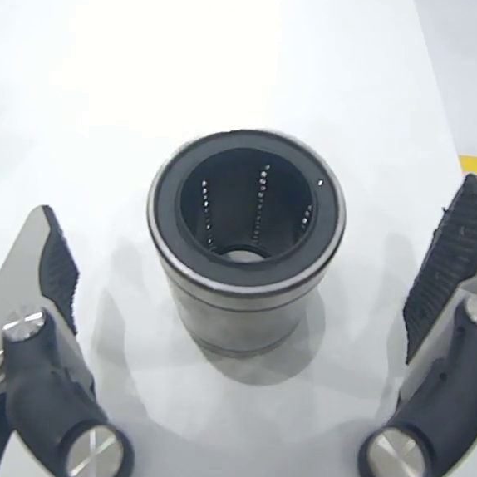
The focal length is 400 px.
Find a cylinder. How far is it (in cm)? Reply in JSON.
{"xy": [243, 212], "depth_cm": 11.8}
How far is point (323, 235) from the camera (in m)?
0.087
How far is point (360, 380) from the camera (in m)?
0.143
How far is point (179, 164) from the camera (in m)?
0.097
